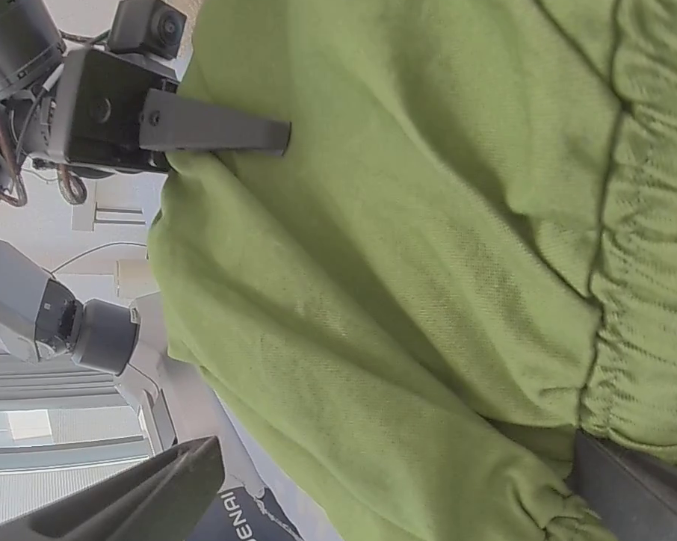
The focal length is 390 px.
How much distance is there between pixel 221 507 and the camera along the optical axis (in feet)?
0.78

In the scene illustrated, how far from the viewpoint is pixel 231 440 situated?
28.8cm

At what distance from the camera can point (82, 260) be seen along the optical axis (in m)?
3.39

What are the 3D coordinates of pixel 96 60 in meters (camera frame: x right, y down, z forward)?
(-0.108, -0.089, 0.142)

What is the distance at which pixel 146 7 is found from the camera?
0.17 metres

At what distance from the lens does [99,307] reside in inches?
17.40

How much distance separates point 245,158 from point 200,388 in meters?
0.26

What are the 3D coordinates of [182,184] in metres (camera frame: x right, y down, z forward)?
(-0.071, -0.038, 0.169)

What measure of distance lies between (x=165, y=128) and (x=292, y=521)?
0.742ft

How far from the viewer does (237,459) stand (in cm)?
27.3

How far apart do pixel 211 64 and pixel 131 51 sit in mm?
59

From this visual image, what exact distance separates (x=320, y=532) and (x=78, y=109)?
0.24 m

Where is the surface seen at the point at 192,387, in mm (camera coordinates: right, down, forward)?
(-139, 110, 353)

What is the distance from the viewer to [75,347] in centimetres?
41.8

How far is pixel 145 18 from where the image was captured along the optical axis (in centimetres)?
17.2

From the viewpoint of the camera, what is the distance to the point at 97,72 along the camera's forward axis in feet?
0.48
